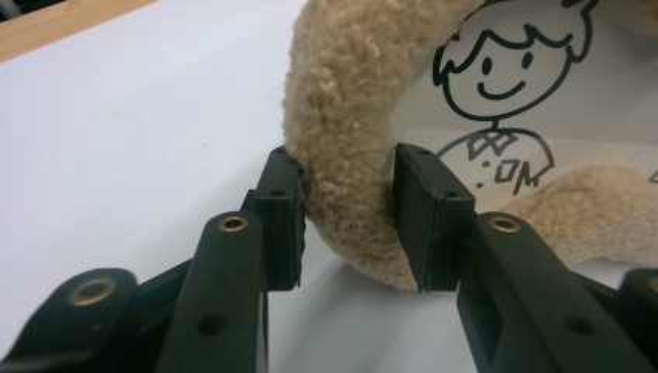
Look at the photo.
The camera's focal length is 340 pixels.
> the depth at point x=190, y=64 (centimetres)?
Around 22.2 centimetres.
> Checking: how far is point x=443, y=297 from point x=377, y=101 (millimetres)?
Around 93 millimetres.
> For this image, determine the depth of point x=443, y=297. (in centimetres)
Around 13.2 centimetres.
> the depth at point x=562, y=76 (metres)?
Around 0.090 metres.
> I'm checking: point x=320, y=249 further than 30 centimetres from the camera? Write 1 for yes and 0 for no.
0
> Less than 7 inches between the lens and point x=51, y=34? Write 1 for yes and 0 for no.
0
